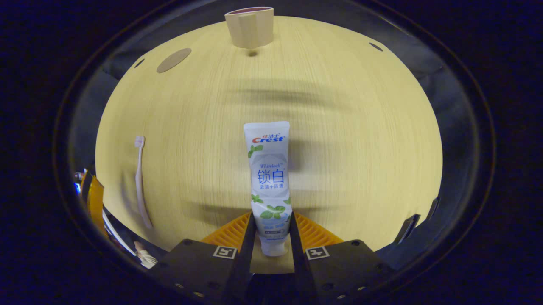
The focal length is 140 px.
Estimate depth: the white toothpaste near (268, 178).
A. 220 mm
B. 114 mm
B
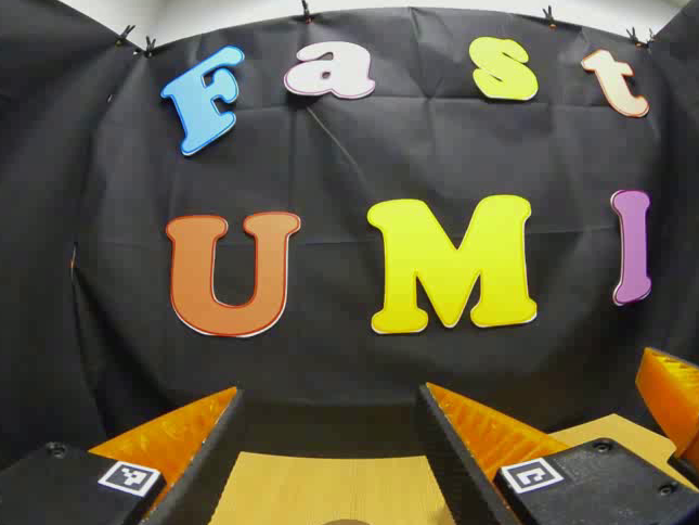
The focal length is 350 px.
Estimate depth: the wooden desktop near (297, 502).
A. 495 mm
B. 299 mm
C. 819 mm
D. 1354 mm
A
